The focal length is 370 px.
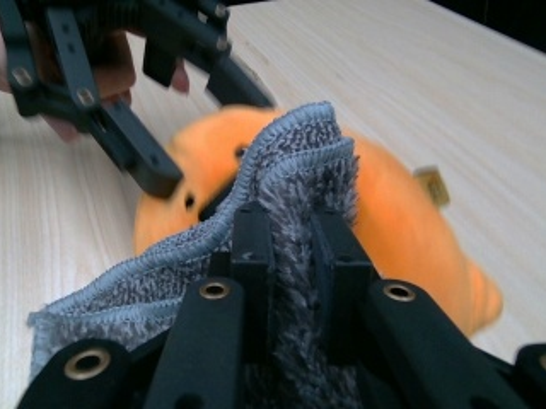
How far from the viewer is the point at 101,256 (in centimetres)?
21.7

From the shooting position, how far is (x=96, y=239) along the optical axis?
22.5 centimetres

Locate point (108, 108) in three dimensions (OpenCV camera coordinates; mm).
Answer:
(-63, -37, 138)

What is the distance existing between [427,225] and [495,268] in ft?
0.480

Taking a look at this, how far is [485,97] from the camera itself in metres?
0.376

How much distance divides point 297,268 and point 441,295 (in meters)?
0.059

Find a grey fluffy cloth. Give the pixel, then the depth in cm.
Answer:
[142, 282], 9.9 cm

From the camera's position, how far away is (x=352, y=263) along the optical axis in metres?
0.072

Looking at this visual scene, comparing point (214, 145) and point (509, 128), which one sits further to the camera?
point (509, 128)

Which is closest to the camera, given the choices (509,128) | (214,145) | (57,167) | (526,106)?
(214,145)

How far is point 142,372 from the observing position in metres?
0.062

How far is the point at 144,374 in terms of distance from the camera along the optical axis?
6.2cm

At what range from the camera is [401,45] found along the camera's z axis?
45.1 centimetres

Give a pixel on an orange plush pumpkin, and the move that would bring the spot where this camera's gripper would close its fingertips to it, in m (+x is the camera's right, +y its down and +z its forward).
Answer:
(406, 230), offset (0.039, 0.001, 0.002)

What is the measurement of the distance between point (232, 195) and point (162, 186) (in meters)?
0.033

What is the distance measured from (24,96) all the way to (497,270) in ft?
0.863

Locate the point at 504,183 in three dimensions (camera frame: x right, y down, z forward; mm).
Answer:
(173, -16, 290)

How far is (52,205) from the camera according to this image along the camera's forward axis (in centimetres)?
24.1

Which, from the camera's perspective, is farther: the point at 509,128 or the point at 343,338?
the point at 509,128
